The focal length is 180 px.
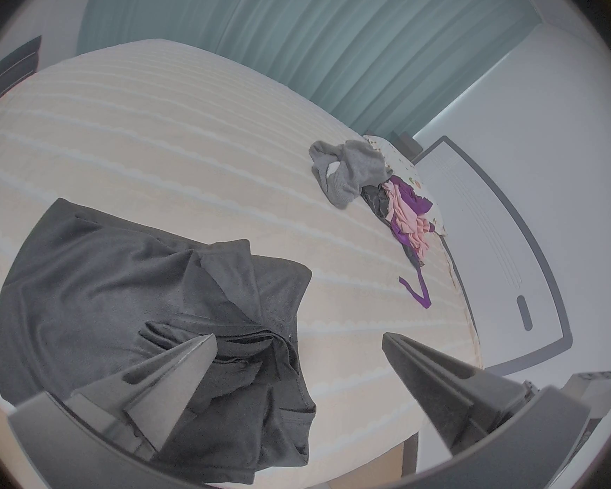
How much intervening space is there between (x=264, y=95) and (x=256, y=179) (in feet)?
1.81

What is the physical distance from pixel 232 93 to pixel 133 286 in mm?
607

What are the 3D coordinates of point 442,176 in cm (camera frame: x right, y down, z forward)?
(92.0, -46.3, 101.6)

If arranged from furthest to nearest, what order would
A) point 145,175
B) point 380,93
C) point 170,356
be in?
point 380,93 > point 145,175 > point 170,356

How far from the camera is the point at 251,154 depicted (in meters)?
0.32

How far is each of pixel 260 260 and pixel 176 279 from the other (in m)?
0.09

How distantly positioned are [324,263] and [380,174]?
312mm

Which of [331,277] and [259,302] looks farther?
[331,277]

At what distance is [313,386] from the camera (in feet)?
0.58

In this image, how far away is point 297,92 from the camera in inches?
44.91

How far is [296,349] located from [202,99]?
55.5cm

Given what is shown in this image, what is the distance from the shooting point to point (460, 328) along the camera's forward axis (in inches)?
21.54

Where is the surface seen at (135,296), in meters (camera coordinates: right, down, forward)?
(-0.142, 0.043, 0.113)

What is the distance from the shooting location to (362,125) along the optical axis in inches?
53.99

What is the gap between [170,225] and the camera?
0.17m

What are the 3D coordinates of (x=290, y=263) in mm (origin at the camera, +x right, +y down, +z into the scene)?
(-19, 24, 221)

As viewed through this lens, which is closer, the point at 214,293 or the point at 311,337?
the point at 214,293

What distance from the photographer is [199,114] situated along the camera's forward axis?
11.77 inches

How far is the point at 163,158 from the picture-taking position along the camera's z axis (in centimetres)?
20.6

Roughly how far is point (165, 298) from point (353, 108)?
1672mm

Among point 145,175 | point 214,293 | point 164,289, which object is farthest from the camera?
point 145,175

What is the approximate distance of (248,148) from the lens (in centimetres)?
32.7

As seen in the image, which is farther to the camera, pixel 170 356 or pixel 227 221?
pixel 227 221
